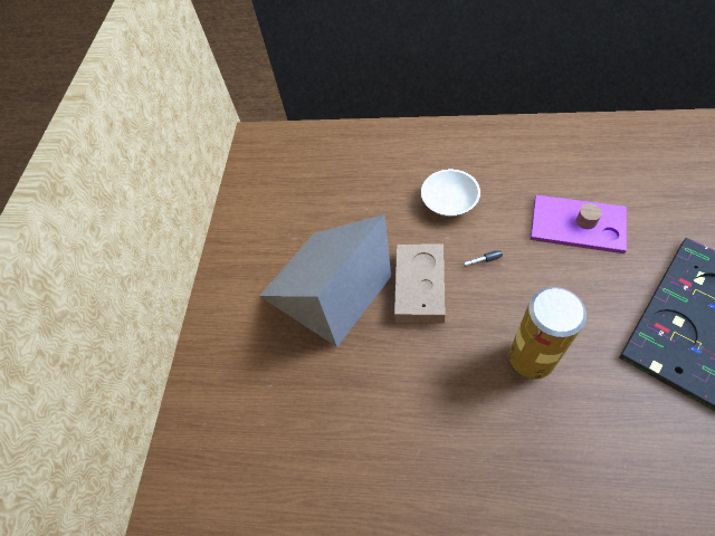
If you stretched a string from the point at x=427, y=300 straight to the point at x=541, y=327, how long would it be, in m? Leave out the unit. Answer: 0.17
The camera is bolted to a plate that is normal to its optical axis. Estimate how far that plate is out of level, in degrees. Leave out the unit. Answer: 31
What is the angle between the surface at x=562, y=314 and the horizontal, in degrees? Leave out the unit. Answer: 0
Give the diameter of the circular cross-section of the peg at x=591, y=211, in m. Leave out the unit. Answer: 0.03
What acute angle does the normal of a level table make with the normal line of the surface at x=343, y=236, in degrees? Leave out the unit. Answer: 46
